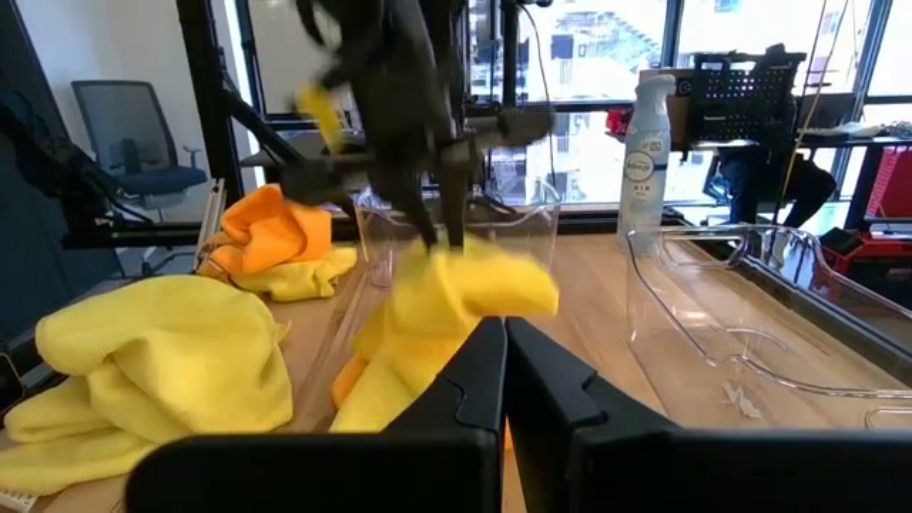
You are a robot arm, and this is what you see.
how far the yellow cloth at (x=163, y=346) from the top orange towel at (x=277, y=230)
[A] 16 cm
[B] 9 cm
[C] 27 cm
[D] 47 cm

C

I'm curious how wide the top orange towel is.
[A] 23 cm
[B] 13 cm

B

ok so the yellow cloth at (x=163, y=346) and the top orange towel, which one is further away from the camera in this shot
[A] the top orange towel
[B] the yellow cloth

A

